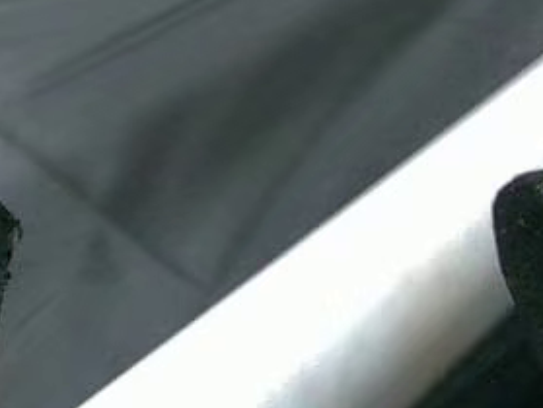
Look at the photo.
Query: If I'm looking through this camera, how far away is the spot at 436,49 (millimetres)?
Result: About 321 millimetres.
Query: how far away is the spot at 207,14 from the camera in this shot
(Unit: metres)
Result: I'd estimate 0.398 metres.
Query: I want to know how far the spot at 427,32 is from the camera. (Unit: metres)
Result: About 0.335 metres from the camera.
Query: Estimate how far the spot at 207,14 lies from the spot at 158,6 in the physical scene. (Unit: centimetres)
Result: Close to 3.6 centimetres.
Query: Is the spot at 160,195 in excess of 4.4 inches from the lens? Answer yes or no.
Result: yes
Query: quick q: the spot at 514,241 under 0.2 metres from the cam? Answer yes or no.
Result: yes
